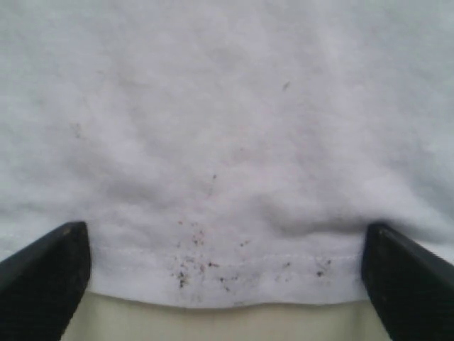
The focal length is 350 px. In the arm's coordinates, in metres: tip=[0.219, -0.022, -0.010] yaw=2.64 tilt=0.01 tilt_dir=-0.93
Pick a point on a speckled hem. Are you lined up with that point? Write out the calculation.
Speckled hem: at (227, 273)
Where the gripper would land: (230, 247)
Error right in the picture ≈ -0.001 m
Error up in the picture ≈ -0.009 m
Picture right, in the arm's axes = (cos(yaw), sin(yaw)) = (cos(2.64), sin(2.64)) = (-0.877, 0.481)
Picture up, in the arm's axes = (-sin(yaw), cos(yaw)) = (-0.481, -0.877)
Move = error right × picture right + error up × picture up = -0.001 × (-0.877, 0.481) + (-0.009) × (-0.481, -0.877) = (0.005, 0.007) m
Target = tip + move = (0.219, -0.022) + (0.005, 0.007) = (0.224, -0.015) m
Distance to move = √(0.005² + 0.007²) = 0.009 m
Lined up (within 0.02 m)? 0.009 < 0.02, so yes
